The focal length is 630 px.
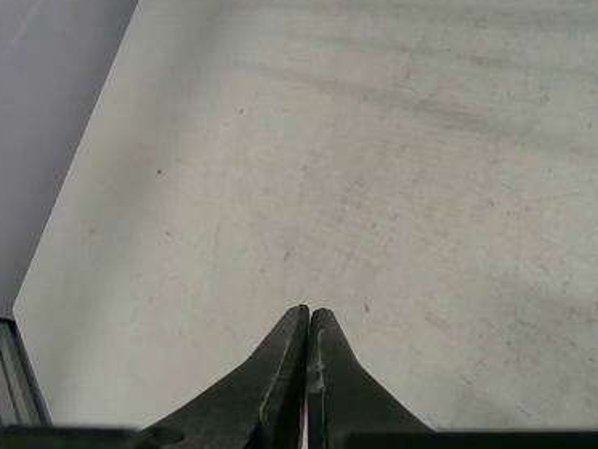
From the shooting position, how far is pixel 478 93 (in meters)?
0.233

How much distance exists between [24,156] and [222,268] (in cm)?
44.1

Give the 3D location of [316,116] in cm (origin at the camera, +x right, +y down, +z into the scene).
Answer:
(0.9, -5.4, 32.0)

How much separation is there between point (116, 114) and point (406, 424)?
0.573 metres

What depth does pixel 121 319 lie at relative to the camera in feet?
1.434

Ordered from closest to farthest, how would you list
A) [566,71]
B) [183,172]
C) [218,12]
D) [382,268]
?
[566,71] < [382,268] < [183,172] < [218,12]

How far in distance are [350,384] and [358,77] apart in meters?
0.226

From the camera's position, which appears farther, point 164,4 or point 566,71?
point 164,4

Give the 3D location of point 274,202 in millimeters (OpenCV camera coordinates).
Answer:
(-12, -11, 324)

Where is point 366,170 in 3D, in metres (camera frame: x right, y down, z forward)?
(0.029, -0.023, 0.273)

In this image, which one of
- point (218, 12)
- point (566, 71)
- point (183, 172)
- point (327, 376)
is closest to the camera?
point (327, 376)

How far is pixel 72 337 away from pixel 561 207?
423 millimetres

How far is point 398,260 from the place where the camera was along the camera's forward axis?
0.783 ft

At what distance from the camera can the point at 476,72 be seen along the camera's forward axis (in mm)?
237

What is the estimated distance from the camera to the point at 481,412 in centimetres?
18.7

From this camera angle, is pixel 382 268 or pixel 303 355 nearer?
pixel 303 355

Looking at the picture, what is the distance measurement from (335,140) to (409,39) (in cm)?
5.6

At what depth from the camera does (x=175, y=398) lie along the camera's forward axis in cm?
34.1

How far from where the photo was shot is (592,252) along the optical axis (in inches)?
6.92

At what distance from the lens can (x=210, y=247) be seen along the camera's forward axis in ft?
1.200

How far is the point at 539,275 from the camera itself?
7.36 inches

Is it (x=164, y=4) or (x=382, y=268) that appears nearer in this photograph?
(x=382, y=268)

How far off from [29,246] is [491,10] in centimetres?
61.8
